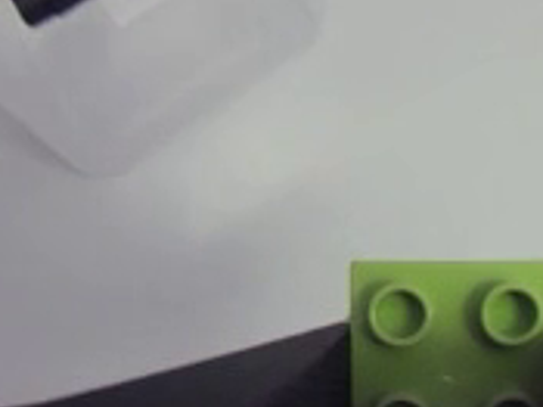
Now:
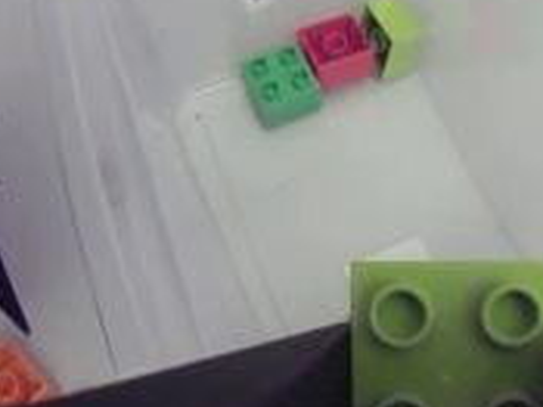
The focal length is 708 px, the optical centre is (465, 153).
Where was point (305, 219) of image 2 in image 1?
out of view
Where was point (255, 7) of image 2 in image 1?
out of view
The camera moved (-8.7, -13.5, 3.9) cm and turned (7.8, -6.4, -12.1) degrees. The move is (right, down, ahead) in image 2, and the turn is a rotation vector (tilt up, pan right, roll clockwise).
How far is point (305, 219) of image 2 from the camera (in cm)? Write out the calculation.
In image 1: out of view, so can't triangulate
Depth by eye ≈ 33.1 cm
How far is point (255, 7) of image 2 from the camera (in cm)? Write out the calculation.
In image 1: out of view, so can't triangulate
Depth by eye ≈ 39.0 cm
